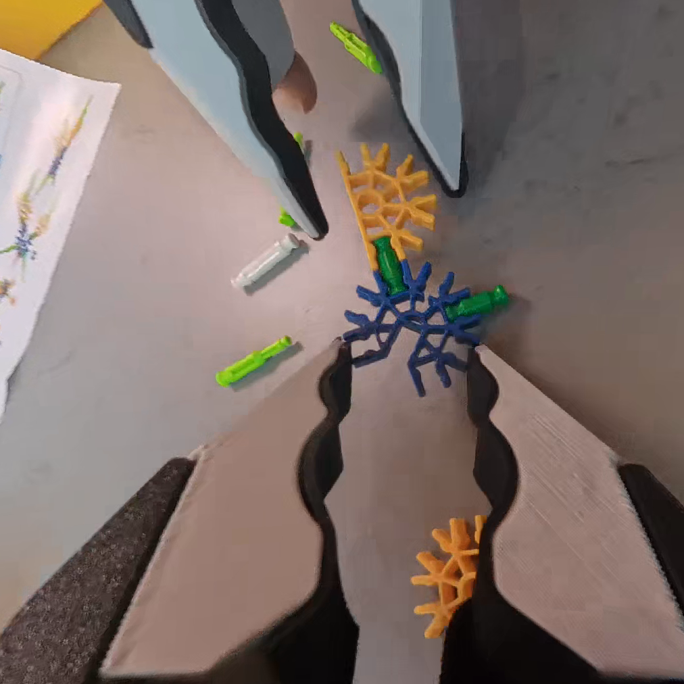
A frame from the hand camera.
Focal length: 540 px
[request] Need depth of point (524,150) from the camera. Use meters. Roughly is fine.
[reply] About 0.16 m from the camera.
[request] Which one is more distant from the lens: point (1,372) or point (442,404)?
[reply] It would be point (1,372).
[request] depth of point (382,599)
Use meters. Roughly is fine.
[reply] The depth is 0.15 m.
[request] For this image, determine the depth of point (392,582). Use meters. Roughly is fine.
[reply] 0.15 m or so.
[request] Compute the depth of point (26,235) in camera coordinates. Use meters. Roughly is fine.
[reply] 0.40 m from the camera.
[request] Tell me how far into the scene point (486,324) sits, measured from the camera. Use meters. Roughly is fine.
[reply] 0.15 m.
